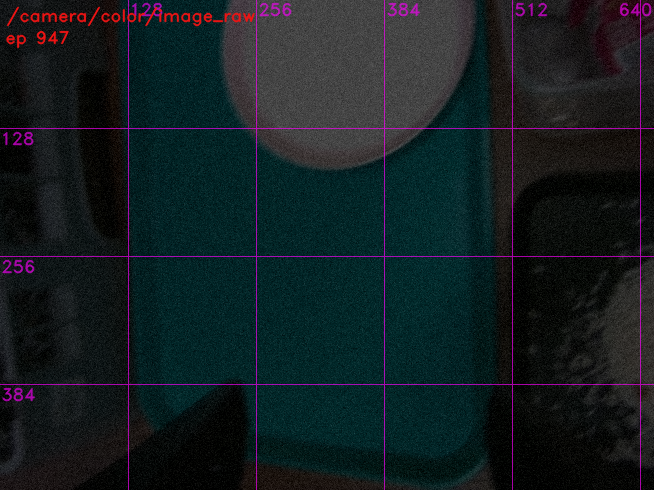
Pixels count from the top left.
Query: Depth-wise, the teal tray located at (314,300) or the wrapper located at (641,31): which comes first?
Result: The wrapper
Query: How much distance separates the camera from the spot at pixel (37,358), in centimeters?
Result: 35.0 cm
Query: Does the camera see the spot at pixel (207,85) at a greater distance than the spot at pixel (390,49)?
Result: Yes
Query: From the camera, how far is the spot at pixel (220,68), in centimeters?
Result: 36.8 cm
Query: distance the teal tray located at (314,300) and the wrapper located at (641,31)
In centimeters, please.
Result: 26.0 cm
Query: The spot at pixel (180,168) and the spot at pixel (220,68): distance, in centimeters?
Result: 9.0 cm
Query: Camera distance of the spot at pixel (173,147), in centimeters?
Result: 39.2 cm
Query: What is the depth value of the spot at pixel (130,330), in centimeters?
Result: 41.4 cm
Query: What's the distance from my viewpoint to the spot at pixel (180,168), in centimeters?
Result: 39.0 cm
